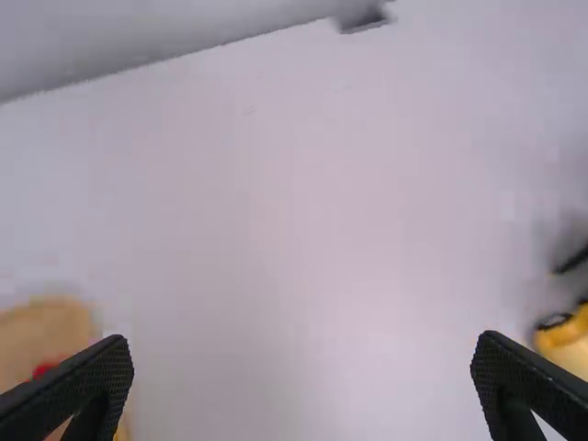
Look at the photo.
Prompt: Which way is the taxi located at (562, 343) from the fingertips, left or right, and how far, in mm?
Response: 197 mm right.

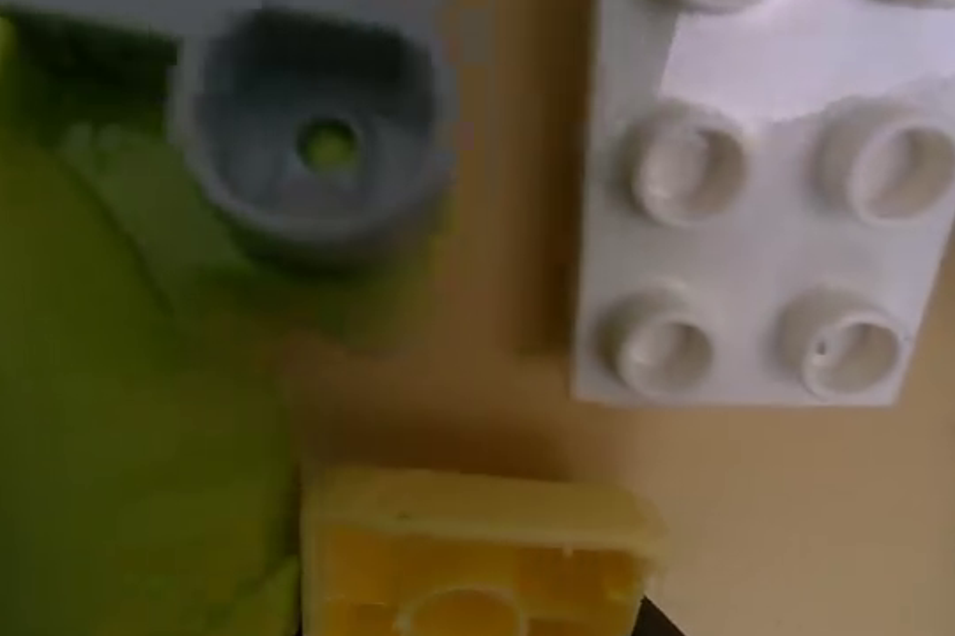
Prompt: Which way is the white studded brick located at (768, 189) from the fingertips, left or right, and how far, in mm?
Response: 27 mm right.

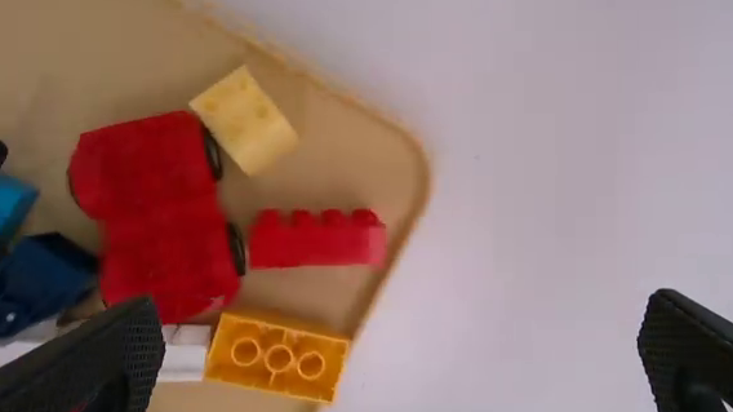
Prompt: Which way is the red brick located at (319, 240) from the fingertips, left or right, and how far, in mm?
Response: 39 mm left.

